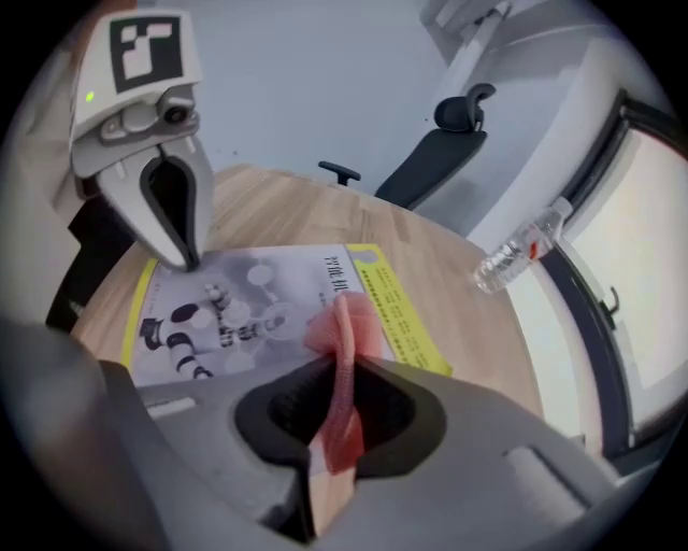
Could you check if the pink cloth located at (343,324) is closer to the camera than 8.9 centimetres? No
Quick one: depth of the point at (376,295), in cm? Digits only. 15.8
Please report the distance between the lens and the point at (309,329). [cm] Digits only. 12.3
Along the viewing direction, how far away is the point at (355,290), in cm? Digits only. 15.4
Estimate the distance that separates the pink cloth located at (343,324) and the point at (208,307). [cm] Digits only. 10.5
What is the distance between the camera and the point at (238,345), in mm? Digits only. 93
